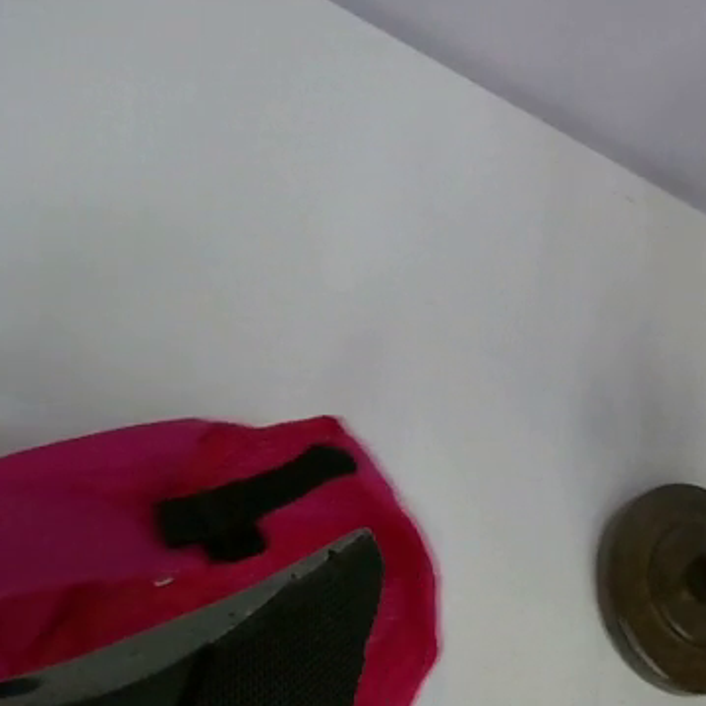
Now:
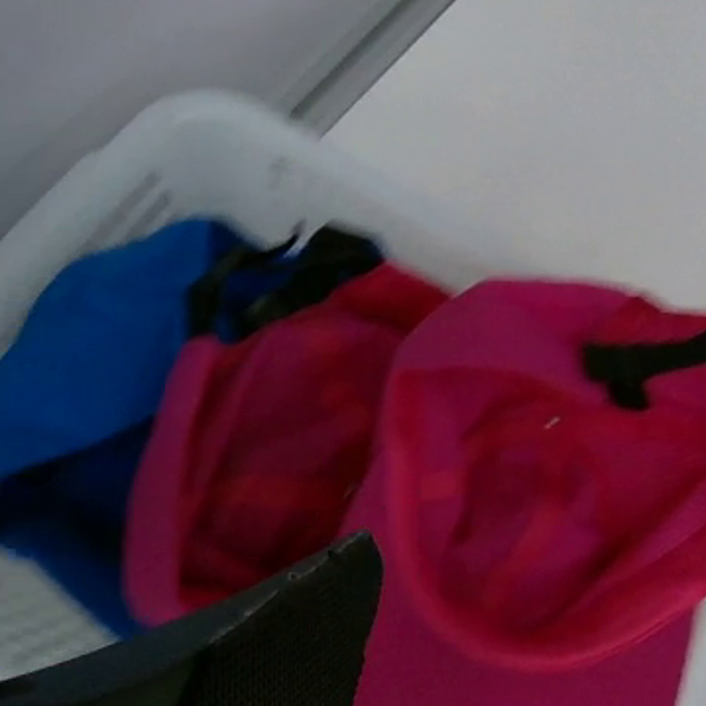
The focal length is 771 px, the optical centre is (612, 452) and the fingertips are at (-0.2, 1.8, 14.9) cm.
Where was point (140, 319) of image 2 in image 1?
out of view
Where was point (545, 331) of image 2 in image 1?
[99, 506]
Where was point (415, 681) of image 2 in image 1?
out of view
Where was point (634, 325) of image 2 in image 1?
[220, 461]
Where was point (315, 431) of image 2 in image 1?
out of view
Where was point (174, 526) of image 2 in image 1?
out of view
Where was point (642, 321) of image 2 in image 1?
[230, 453]
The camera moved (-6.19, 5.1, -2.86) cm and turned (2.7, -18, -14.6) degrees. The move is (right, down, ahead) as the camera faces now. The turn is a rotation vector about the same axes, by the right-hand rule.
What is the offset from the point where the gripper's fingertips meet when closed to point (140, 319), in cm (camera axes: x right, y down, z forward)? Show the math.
Match in image 1: out of view, so can't triangulate
Estimated depth ≈ 30.5 cm
Right of the camera ≈ -18.9 cm
Down from the camera ≈ -5.3 cm
From the fingertips = (right, down, depth) − fingertips = (-18.9, -5.3, 30.5) − (-0.2, 1.8, 14.9) = (-18.7, -7.1, 15.6) cm
Is that point where the fingertips would close? no
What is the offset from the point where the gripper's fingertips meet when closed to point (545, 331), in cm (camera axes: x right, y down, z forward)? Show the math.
Match in image 1: (99, 506)
Lens distortion: small
With the camera's turn undone = (99, 506) rotated by (-2.7, 18, 14.6) degrees = (392, 447)
Shift in x = 392 − 545 = -153 px
Pixels from centre = 392 − 612 = -220 px
Depth = (focal length × move right − pixels from centre × move ahead) ÷ shift = (771 × (-6.19) − (-220) × (-2.86)) ÷ (-153) = (-4772.49 − 629.2) ÷ (-153) = -5401.69 ÷ (-153) = 35.3 cm
Right of the camera = (x − centre x) × depth ÷ focal length = (545 − 612) × 35.3 ÷ 771 = -3.1 cm
Down from the camera = (y − centre y) × depth ÷ focal length = (331 − 452) × 35.3 ÷ 771 = -5.5 cm
From the fingertips = (right, down, depth) − fingertips = (-3.1, -5.5, 35.3) − (-0.2, 1.8, 14.9) = (-2.9, -7.3, 20.4) cm
Is that point where the fingertips would close? no
